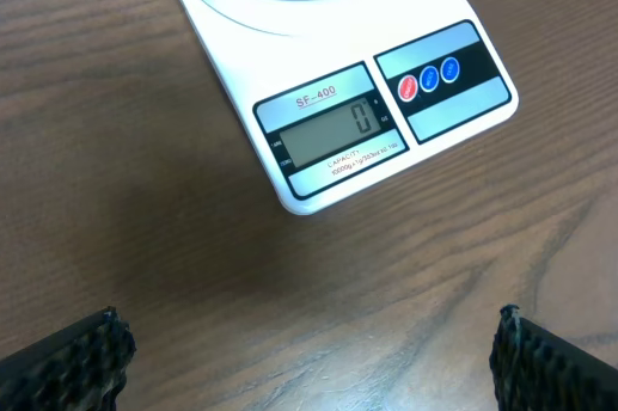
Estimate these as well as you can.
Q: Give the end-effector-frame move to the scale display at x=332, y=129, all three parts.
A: right: 10 millimetres, up: 17 millimetres, forward: 127 millimetres
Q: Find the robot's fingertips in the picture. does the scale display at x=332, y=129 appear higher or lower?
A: higher
